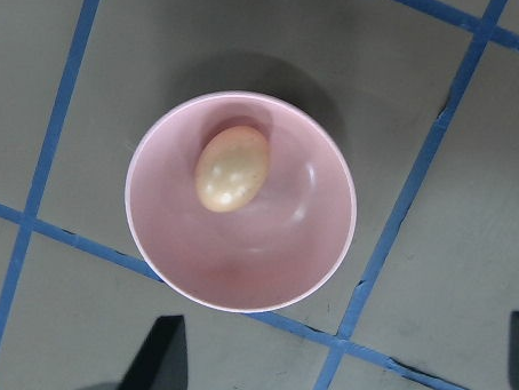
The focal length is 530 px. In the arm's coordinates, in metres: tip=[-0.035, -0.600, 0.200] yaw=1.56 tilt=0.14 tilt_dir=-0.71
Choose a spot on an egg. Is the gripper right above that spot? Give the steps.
Egg: at (232, 168)
Where the gripper would land: (347, 184)
Offset right in the picture ≈ -0.070 m
Offset up in the picture ≈ 0.003 m
Picture right, in the arm's axes = (cos(yaw), sin(yaw)) = (cos(1.56), sin(1.56)) = (0.011, 1.000)
Picture up, in the arm's axes = (-sin(yaw), cos(yaw)) = (-1.000, 0.011)
Move = offset right * picture right + offset up * picture up = -0.070 * (0.011, 1.000) + 0.003 * (-1.000, 0.011) = (-0.004, -0.070) m
Goal = tip + move = (-0.035, -0.600) + (-0.004, -0.070) = (-0.039, -0.670) m
Distance to move = sqrt((-0.004)^2 + (-0.070)^2) = 0.070 m
Lined up (within 0.02 m)? 0.070 >= 0.02, so no
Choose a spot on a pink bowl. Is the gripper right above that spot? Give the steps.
Pink bowl: at (260, 256)
Where the gripper would land: (347, 184)
Offset right in the picture ≈ -0.057 m
Offset up in the picture ≈ -0.061 m
Picture right, in the arm's axes = (cos(yaw), sin(yaw)) = (cos(1.56), sin(1.56)) = (0.011, 1.000)
Picture up, in the arm's axes = (-sin(yaw), cos(yaw)) = (-1.000, 0.011)
Move = offset right * picture right + offset up * picture up = -0.057 * (0.011, 1.000) + (-0.061) * (-1.000, 0.011) = (0.060, -0.058) m
Goal = tip + move = (-0.035, -0.600) + (0.060, -0.058) = (0.025, -0.658) m
Distance to move = sqrt(0.060^2 + (-0.058)^2) = 0.083 m
Lined up (within 0.02 m)? 0.083 >= 0.02, so no
